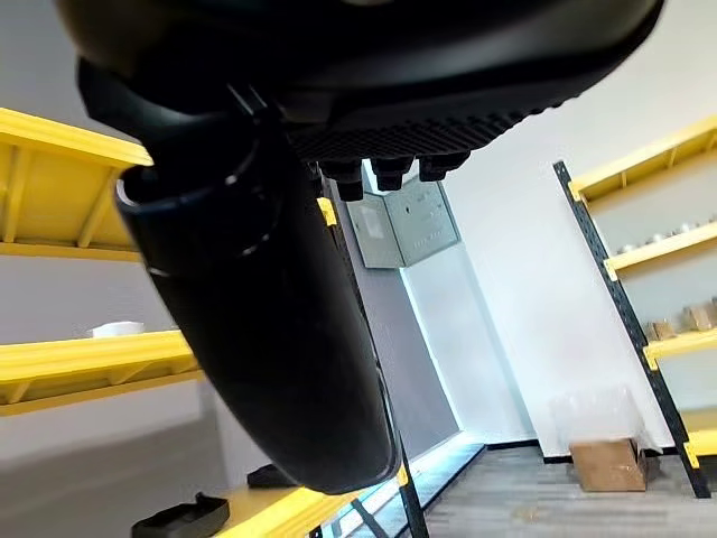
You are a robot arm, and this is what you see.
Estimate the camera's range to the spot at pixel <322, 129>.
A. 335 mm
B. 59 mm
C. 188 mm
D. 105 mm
B.

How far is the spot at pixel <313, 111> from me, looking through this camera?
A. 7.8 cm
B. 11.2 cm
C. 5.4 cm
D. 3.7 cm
C.

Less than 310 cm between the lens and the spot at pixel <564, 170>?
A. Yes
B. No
A.

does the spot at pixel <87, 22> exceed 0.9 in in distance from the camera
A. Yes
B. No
A.

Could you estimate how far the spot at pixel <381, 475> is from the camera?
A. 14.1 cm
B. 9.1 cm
B.

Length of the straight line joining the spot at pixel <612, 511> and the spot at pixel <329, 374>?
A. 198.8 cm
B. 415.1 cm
A.

